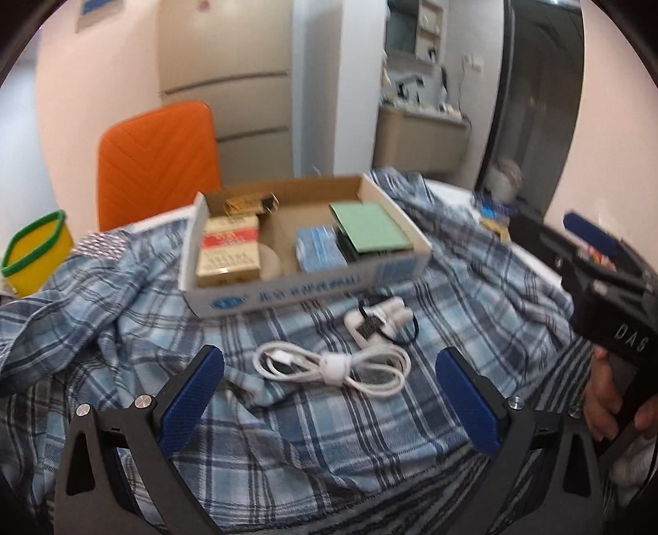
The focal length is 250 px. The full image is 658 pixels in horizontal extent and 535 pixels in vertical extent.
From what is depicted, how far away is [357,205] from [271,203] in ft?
0.376

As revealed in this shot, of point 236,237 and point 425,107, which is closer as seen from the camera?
point 236,237

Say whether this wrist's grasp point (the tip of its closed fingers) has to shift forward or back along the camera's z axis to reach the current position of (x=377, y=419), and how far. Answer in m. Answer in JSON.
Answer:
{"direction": "forward", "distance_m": 0.025}

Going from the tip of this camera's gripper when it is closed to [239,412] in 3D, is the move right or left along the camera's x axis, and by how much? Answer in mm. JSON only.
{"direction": "left", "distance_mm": 57}

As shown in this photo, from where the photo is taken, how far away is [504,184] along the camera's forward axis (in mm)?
1772

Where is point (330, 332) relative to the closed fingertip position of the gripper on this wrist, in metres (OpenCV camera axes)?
(0.003, 0.013, 0.077)

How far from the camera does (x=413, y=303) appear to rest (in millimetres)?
235

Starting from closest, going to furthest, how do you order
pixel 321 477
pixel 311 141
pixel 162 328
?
pixel 321 477, pixel 162 328, pixel 311 141

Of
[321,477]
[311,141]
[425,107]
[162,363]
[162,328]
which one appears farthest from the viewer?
[425,107]

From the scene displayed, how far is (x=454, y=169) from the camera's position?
1.624 meters

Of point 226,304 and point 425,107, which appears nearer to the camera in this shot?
point 226,304

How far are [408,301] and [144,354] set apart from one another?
24.1 centimetres

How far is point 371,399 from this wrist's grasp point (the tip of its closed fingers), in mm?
74

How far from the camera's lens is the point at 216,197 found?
31.2 cm

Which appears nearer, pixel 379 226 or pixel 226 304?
pixel 226 304

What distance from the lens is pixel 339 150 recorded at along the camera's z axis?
1173 millimetres

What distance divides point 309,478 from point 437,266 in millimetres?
248

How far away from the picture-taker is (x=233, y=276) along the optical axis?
0.202 m

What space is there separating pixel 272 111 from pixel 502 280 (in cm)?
98.1

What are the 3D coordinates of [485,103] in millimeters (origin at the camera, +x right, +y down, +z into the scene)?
(1169, -1272, 1282)

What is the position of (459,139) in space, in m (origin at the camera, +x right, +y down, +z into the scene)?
(0.940, -0.962, 1.433)

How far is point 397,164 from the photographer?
1377 millimetres

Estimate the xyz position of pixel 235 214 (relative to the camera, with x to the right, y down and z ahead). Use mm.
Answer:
(-99, -65, 254)

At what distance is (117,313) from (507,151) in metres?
3.409

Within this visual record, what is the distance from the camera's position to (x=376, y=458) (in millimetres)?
126

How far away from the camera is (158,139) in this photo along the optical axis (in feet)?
1.395

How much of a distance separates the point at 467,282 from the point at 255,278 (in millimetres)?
231
